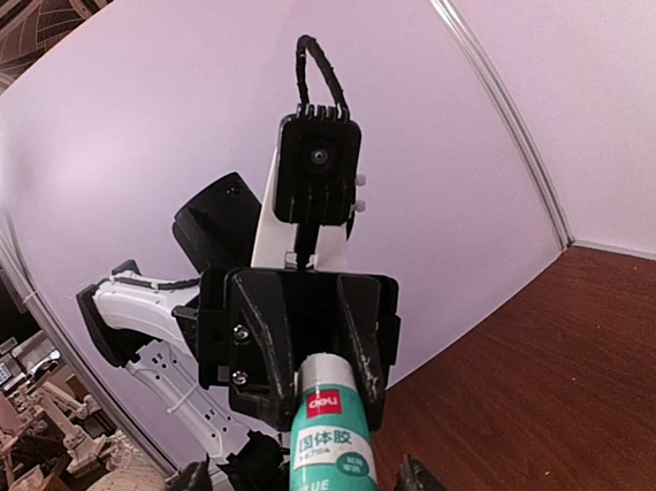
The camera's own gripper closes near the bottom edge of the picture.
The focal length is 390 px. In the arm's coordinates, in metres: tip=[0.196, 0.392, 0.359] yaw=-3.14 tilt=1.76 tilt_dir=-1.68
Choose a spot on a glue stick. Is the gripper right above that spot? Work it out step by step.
Glue stick: pixel (329, 461)
Going straight down, the gripper lands at: (304, 482)
Gap right in the image ≈ 0.011 m
Gap up in the image ≈ -0.004 m
Image right, in the arm's axes = (cos(yaw), sin(yaw)) = (cos(-3.14), sin(-3.14)) = (-1.000, -0.002)
Image up, in the arm's axes = (-sin(yaw), cos(yaw)) = (0.002, -1.000)
Move = gap right * image right + gap up * image up = 0.011 * (-1.000, -0.002) + (-0.004) * (0.002, -1.000) = (-0.011, 0.004) m
Target = tip + move = (0.196, 0.392) + (-0.011, 0.004) = (0.185, 0.396) m
Distance to move = sqrt((-0.011)^2 + 0.004^2) = 0.012 m
Lined up (within 0.02 m)? 0.012 < 0.02, so yes
